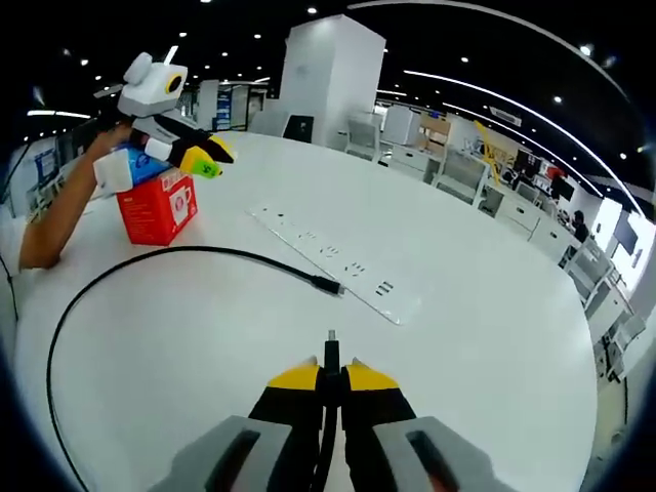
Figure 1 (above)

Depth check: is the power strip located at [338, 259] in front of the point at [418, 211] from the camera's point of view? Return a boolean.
true
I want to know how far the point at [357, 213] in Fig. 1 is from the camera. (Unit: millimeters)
379
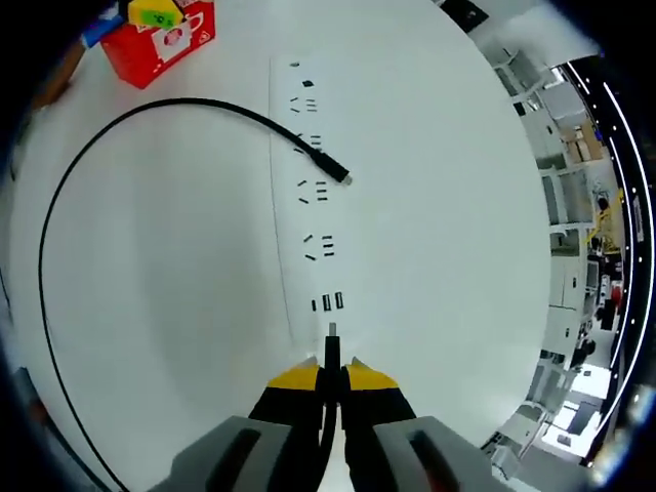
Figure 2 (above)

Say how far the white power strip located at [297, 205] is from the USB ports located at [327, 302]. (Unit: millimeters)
75
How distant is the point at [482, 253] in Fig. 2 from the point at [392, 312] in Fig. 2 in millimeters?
150
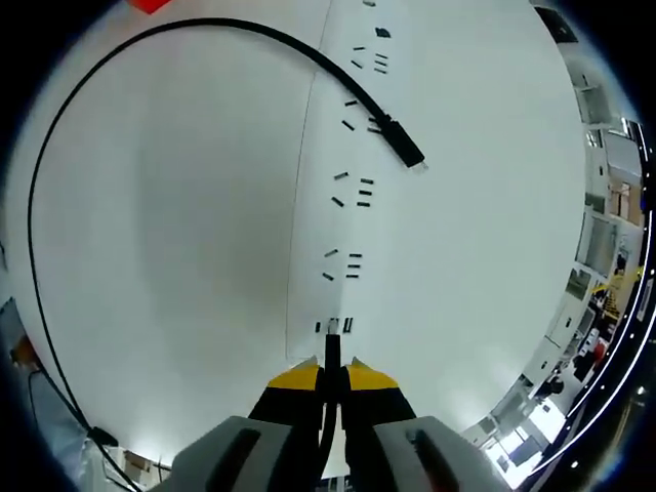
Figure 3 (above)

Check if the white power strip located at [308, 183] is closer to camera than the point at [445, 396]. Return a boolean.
true
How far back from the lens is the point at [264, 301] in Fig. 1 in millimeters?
200
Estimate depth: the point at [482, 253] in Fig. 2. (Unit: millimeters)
218
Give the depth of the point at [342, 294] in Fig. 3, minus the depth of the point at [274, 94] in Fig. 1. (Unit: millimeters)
-2678
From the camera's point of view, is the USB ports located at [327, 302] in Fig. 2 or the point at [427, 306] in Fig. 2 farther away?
point at [427, 306] in Fig. 2
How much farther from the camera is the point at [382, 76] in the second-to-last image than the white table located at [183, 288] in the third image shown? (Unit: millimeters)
72
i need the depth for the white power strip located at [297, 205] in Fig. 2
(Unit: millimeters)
152
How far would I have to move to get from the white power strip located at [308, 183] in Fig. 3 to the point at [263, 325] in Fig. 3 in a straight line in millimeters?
87
